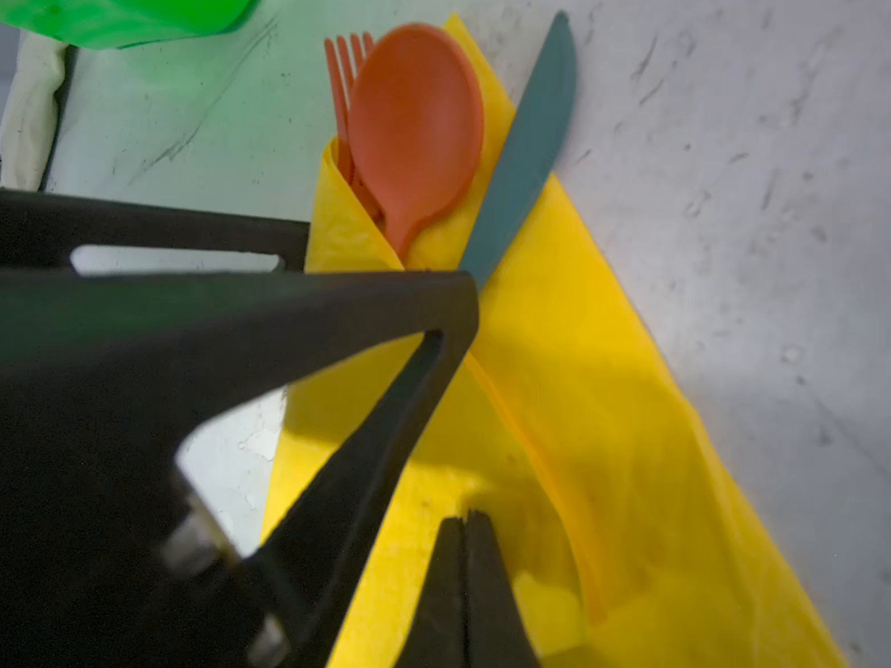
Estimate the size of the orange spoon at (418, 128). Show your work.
Actual span ≈ 4.4 cm
Opposite edges: (380, 39), (452, 207)
Span in pixels = √((452 - 380)² + (207 - 39)²) = 183 px
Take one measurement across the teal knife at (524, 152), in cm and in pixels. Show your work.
Actual span ≈ 1.3 cm
Opposite edges: (504, 145), (554, 164)
Span in pixels = √((554 - 504)² + (164 - 145)²) = 53 px
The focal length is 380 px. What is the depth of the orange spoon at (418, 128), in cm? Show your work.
Depth = focal length · actual span / span in pixels = 380 · 4.4 / 183 = 9.1 cm
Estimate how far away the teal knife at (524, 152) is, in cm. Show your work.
Depth = focal length · actual span / span in pixels = 380 · 1.3 / 53 = 9.3 cm
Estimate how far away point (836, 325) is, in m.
0.066
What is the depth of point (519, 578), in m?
0.089
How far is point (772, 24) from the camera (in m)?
0.073
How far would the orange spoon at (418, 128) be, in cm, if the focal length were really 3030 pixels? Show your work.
Depth = focal length · actual span / span in pixels = 3030 · 4.4 / 183 = 72.9 cm
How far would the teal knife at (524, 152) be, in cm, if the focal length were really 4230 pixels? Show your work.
Depth = focal length · actual span / span in pixels = 4230 · 1.3 / 53 = 103.8 cm
